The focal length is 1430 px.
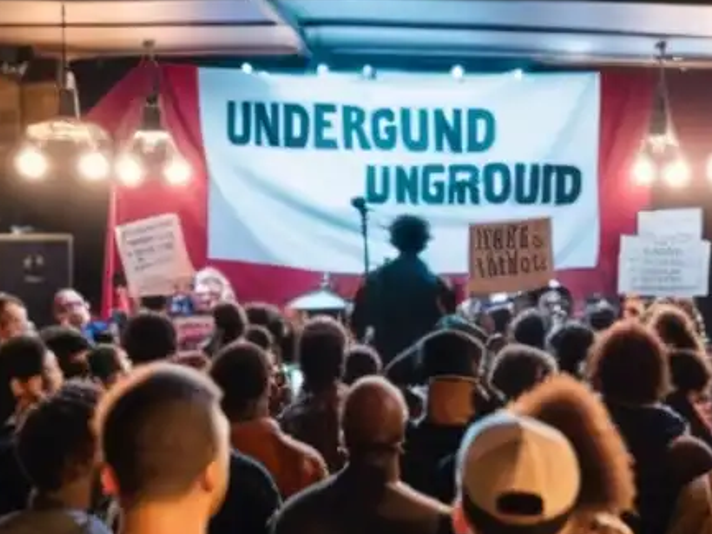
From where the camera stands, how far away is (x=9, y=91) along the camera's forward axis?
11878mm

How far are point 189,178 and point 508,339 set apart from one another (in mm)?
4485

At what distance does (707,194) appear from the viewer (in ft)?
41.5

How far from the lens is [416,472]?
4877 mm

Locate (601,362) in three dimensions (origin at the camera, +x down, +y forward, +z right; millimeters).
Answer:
(328, 4857, 844)

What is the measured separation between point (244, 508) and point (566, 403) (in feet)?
3.89

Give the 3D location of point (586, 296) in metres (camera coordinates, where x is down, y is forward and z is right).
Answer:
(0.25, 11.92, 1.94)

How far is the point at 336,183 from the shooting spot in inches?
465

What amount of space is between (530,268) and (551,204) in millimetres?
3099

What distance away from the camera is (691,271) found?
11.2 m

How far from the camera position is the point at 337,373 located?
5.77 meters

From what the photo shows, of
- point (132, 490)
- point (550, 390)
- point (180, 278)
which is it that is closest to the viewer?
point (132, 490)

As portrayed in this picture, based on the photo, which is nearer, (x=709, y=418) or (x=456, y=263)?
(x=709, y=418)

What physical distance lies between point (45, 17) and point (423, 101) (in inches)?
133

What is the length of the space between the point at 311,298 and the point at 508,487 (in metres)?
8.63

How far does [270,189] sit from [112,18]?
2575mm

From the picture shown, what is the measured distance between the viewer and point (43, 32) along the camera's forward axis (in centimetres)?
1045

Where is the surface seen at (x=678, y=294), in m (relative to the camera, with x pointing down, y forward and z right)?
(0.22, 11.35, 2.60)

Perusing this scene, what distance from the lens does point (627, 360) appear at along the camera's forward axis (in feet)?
15.8

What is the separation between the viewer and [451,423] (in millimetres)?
4937

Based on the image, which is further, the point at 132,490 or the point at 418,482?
the point at 418,482

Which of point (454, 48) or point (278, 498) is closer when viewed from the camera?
point (278, 498)

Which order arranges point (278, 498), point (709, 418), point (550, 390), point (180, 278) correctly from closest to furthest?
point (550, 390)
point (278, 498)
point (709, 418)
point (180, 278)
